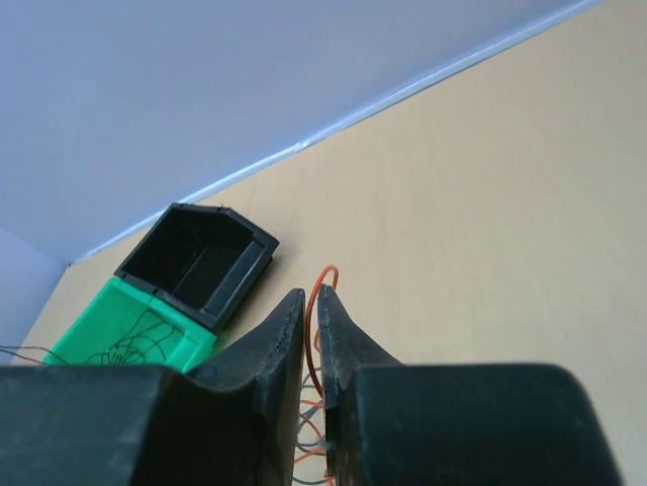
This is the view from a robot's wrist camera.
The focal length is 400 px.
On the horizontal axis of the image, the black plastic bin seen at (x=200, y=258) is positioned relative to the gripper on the left.
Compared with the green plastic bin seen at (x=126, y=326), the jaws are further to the right in the image.
